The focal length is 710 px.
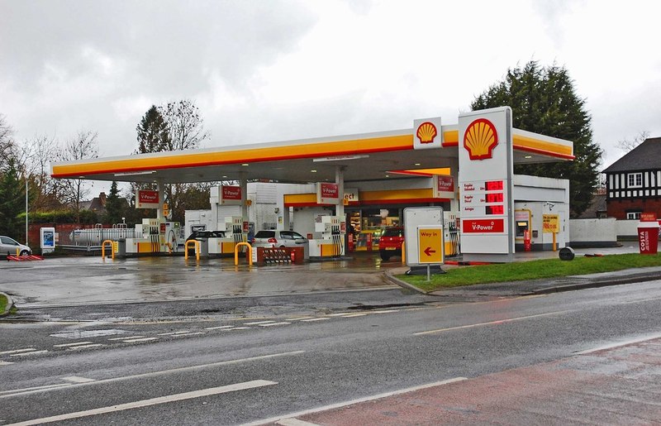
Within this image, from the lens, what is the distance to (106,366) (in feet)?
30.0

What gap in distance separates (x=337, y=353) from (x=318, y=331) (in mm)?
2418

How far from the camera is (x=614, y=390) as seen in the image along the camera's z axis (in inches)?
275

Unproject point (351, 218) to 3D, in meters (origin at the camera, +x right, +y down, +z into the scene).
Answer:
(1.44, 0.39, 48.50)

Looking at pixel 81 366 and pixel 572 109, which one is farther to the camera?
pixel 572 109

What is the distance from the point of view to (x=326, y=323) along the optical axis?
12.9 m

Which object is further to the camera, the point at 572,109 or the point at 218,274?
the point at 572,109

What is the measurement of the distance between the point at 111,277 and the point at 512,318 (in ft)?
56.9

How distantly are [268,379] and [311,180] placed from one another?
46219mm

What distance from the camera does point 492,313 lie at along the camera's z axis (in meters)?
13.7

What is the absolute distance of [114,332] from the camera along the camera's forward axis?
1275 centimetres

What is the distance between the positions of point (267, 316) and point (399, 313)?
2.67 metres

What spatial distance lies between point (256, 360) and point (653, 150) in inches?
2635

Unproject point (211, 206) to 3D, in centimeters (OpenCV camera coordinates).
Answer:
(-874, -49, 5247)

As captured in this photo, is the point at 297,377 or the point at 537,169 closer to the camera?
the point at 297,377

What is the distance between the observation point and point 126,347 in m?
10.8

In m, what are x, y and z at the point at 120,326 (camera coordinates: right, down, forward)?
(-4.02, 2.16, 13.60)

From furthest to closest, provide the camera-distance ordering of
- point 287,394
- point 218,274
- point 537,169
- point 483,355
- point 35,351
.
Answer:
point 537,169
point 218,274
point 35,351
point 483,355
point 287,394

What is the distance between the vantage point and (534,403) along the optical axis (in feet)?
21.5

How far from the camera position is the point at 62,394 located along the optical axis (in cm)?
739

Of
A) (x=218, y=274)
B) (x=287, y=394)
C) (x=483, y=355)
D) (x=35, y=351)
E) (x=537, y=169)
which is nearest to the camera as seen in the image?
(x=287, y=394)

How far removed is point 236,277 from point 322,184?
11983 millimetres

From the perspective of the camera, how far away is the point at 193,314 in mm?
15117
